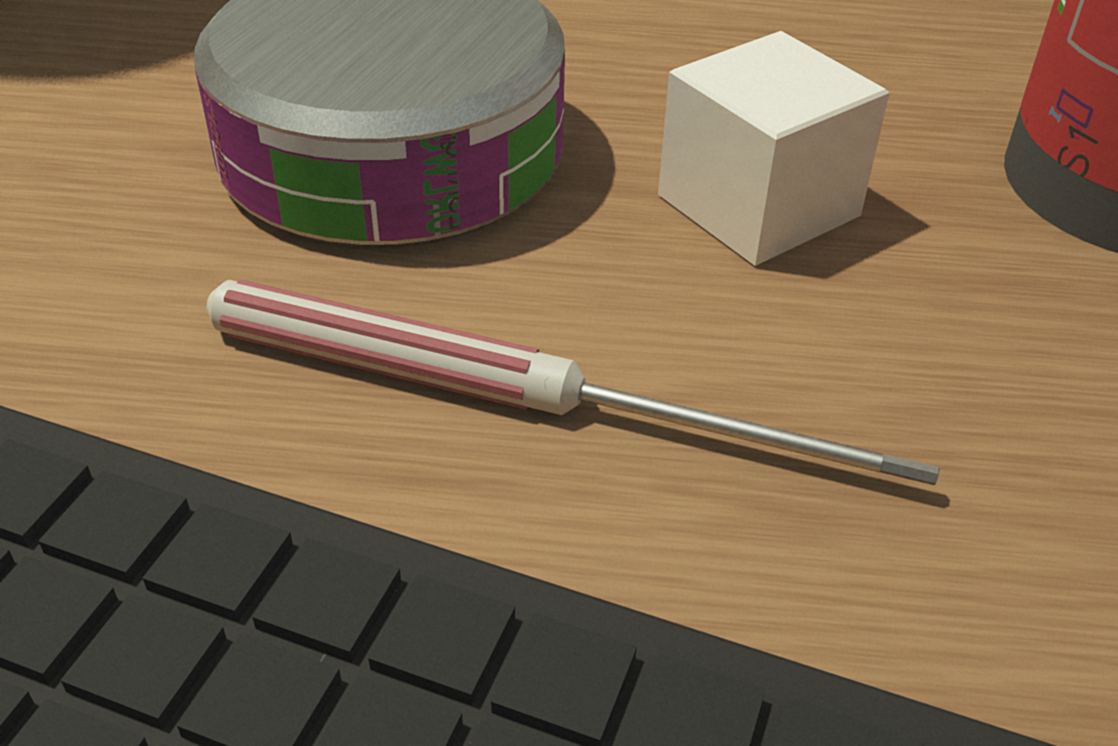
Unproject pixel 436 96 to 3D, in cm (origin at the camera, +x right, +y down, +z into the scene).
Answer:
(-2.6, -5.8, 24.7)

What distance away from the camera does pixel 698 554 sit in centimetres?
20.4

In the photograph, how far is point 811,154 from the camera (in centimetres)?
25.1

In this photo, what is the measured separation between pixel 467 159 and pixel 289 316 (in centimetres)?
5.2

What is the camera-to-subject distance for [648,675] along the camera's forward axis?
6.54 inches

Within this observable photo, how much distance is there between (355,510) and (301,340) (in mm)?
41

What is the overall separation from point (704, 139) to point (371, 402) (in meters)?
0.094

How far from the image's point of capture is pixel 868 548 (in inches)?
8.09

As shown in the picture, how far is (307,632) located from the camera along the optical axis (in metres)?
0.170

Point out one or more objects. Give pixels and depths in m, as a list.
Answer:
- screwdriver [484,367]: 0.224 m
- can [383,113]: 0.242 m

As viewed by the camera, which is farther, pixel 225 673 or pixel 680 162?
pixel 680 162

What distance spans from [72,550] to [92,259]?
10.1cm

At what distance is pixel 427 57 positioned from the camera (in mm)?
260

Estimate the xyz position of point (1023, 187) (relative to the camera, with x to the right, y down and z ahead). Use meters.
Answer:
(0.112, -0.045, 0.284)

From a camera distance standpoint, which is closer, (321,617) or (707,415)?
(321,617)

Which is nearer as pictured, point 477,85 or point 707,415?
point 707,415

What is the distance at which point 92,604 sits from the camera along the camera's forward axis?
0.568ft

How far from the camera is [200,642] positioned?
169mm
